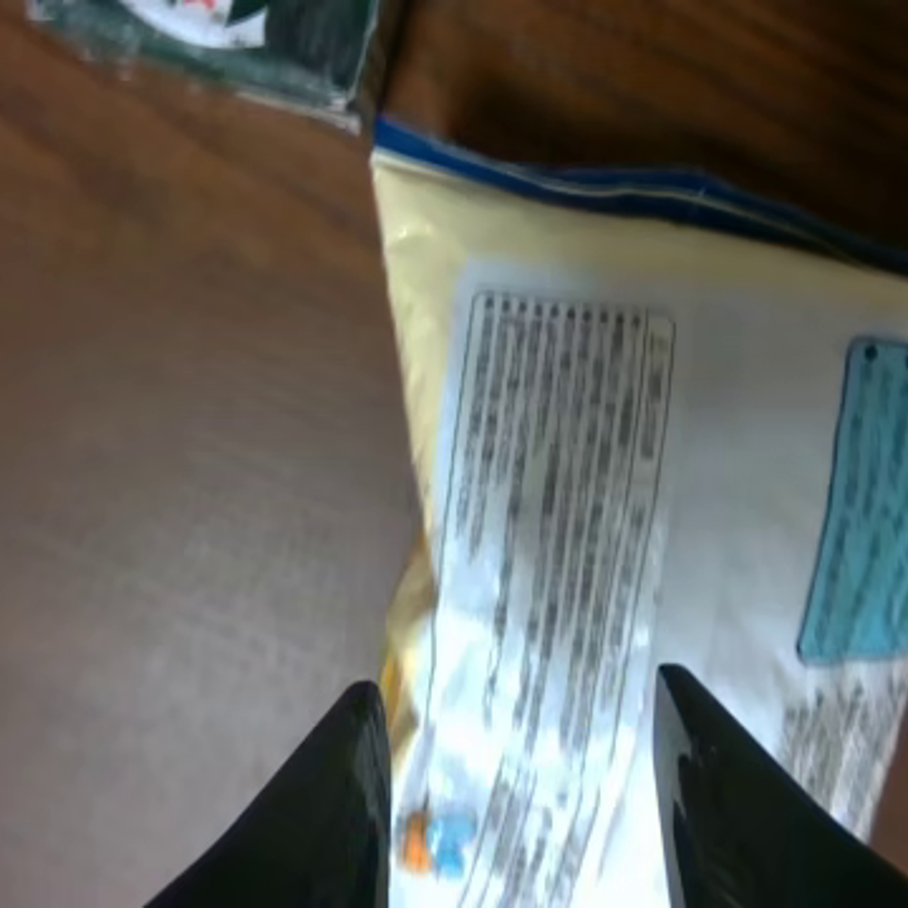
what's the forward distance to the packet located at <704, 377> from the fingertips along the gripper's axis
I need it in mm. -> Roughly 61 mm
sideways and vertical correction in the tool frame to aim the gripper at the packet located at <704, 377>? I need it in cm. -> Right by 3.5 cm and up by 2.4 cm
